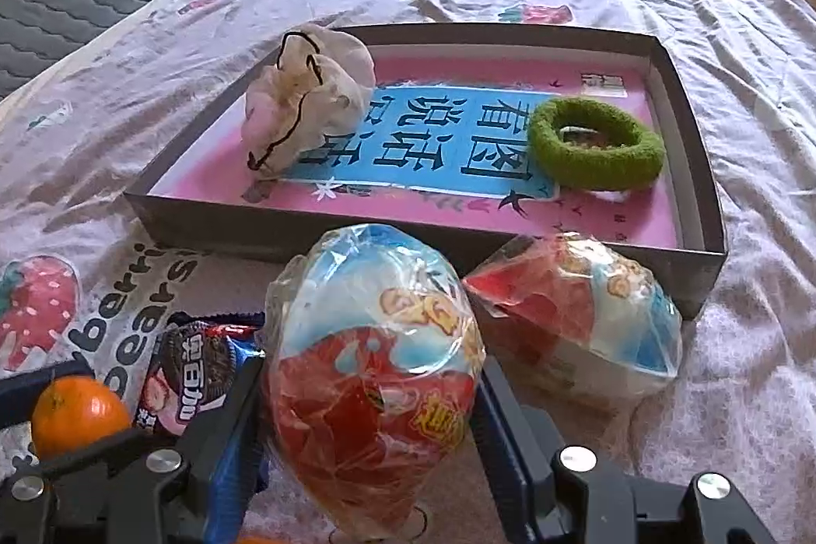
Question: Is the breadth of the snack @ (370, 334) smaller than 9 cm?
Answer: Yes.

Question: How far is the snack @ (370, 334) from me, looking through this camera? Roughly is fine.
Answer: Approx. 0.09 m.

